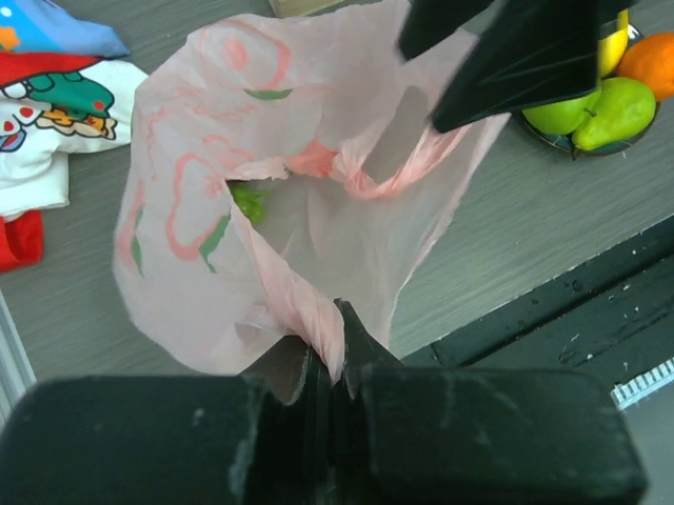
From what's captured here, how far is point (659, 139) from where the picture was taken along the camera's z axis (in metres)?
0.539

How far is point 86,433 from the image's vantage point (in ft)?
0.100

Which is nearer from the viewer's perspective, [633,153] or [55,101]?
[55,101]

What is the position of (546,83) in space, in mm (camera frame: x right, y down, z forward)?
(98, -81, 193)

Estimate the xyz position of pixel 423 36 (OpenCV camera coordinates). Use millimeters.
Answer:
(51, -130, 244)

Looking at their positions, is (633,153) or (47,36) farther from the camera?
(633,153)

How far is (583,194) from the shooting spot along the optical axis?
0.518 metres

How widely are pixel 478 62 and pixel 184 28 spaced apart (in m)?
0.450

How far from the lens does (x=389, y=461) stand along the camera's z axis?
30mm

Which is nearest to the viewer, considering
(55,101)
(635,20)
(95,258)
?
(55,101)

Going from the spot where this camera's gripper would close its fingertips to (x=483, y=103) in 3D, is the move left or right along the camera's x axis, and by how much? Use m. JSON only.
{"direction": "right", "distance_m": 0.074}

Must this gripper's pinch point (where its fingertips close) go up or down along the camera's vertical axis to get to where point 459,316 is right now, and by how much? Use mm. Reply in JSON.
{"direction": "down", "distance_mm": 53}

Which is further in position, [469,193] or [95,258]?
[469,193]

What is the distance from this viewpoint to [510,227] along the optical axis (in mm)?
503

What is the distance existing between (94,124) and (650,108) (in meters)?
0.619

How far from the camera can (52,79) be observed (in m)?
0.415

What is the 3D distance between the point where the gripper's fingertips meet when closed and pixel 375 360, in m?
0.063

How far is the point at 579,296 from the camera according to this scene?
0.518m

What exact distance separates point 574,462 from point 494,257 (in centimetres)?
49.7

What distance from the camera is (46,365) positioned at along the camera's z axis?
17.22 inches

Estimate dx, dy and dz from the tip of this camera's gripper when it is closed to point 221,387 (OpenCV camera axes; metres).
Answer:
(-0.006, -0.008, -0.116)

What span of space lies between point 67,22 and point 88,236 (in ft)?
0.754

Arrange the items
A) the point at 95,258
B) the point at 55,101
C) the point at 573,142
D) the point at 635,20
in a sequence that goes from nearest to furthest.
the point at 55,101 → the point at 95,258 → the point at 573,142 → the point at 635,20

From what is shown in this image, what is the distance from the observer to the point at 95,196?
467mm

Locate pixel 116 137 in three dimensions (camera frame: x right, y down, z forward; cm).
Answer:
(-24.8, -13.2, 45.9)

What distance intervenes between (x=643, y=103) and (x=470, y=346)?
13.15 inches

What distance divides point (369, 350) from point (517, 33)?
0.497 feet
